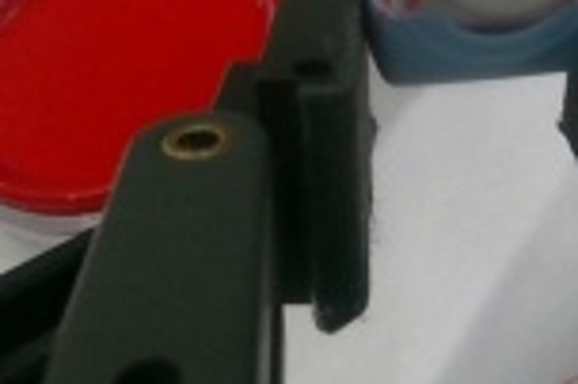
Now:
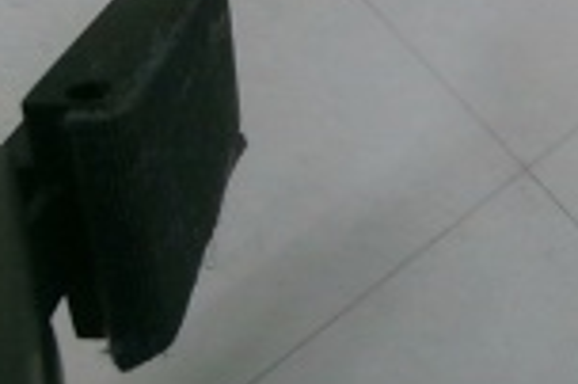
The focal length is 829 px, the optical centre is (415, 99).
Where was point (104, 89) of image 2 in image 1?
on the gripper
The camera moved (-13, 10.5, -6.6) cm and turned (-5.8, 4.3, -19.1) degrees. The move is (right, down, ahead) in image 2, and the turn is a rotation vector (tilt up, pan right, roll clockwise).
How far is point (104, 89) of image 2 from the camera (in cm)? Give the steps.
Same point in image 1: it moves with the camera, so can't triangulate
Depth by eye ≈ 7.8 cm
